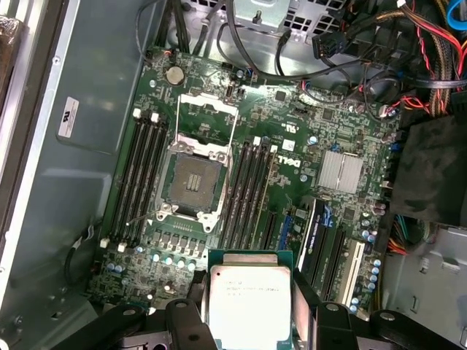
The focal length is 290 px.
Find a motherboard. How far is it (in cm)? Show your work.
Location: (234, 162)
Endpoints: (116, 172), (380, 235)
Size in pixels = sqrt((380 - 116)^2 + (235 - 172)^2) = 271 px
Real size ≈ 30.9 cm
Depth = focal length * real size / size in pixels = 290 * 30.9 / 271 = 33.1 cm
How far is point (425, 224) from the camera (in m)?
0.265
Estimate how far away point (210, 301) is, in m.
0.146
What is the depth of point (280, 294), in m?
0.145
